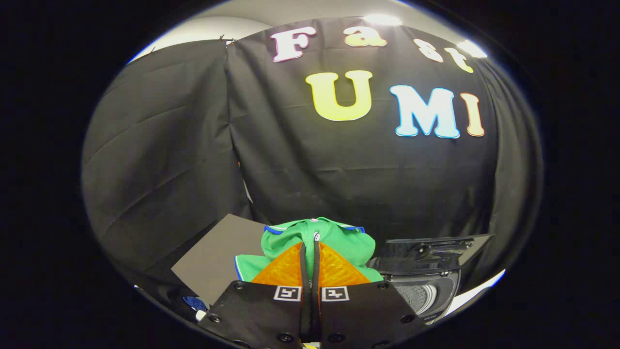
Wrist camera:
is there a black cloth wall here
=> yes
